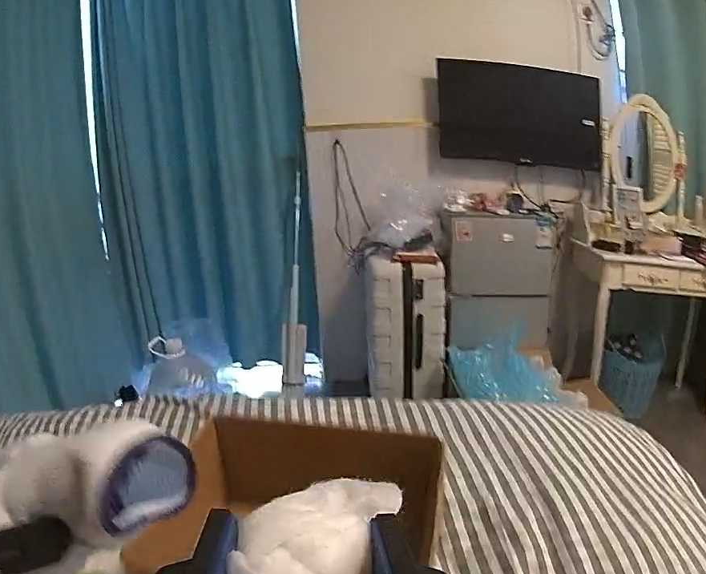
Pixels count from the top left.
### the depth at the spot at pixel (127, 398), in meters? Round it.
approx. 1.9 m

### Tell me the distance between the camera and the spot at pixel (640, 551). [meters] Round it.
approx. 0.4 m

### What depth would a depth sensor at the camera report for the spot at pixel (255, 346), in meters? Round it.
approx. 2.3 m

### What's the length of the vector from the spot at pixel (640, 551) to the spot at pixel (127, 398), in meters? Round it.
approx. 2.0 m

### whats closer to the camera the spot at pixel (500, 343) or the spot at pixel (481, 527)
the spot at pixel (481, 527)

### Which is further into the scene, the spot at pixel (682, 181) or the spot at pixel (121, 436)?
the spot at pixel (682, 181)

